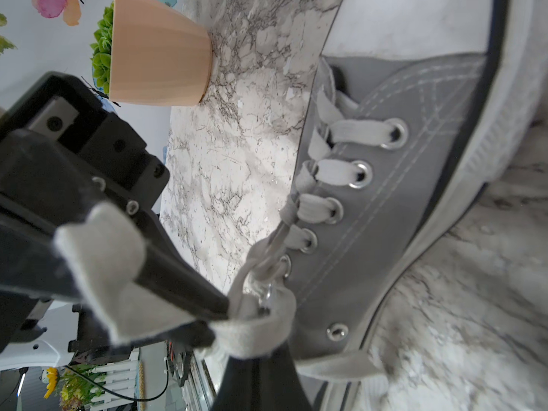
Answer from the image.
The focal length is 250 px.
How far does the hand need to go straight ahead to be even with the tan pot at 161,54?
Answer: About 28.3 cm.
What would it take, sideways and vertically, for the arm to point at the tan pot at 161,54?
Answer: 11.5 cm to the left, 8.4 cm up.
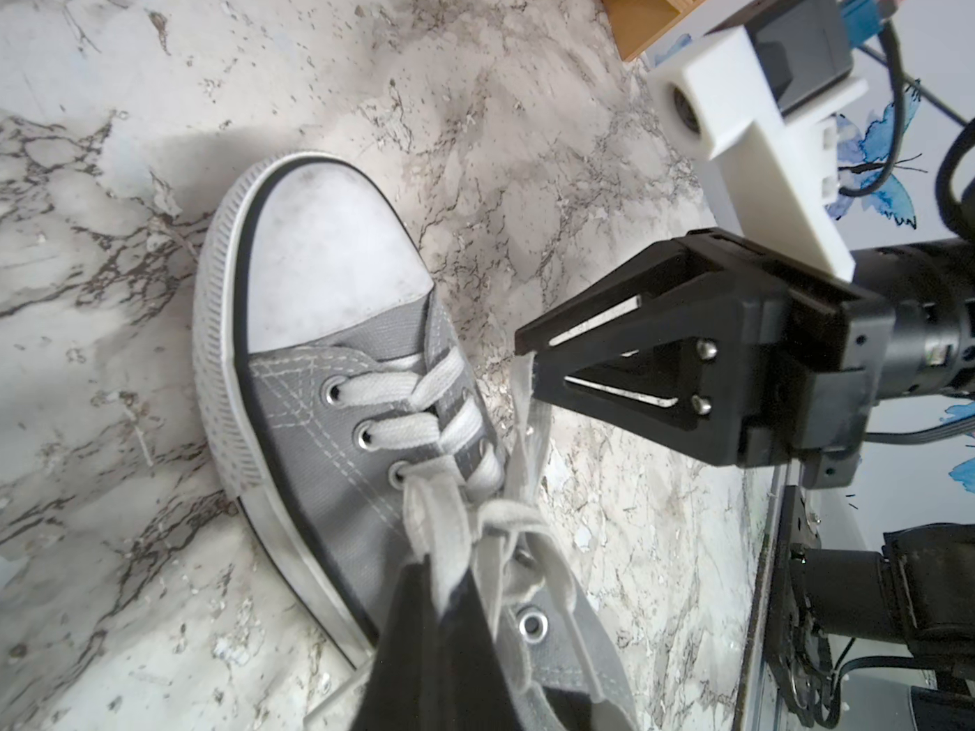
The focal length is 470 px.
How far does the hand need to go straight ahead to be even with the white toe cap at 333,268?
Answer: About 6.6 cm.
What would it take, sideways and vertically, for the arm to point at the sneaker at 342,407?
Answer: 2.5 cm to the left, 0.6 cm up.
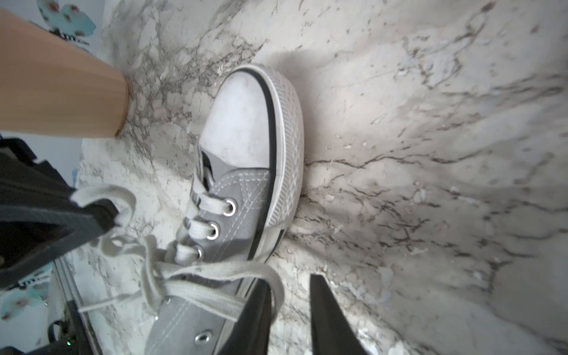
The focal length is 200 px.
How far does the hand need to go straight ahead to be even with the shoe at 249,170?
Answer: About 3.4 cm.
What would it take, sideways and vertically, for the arm to point at the shoe at 249,170?
Answer: 2.0 cm to the left, 4.3 cm up.
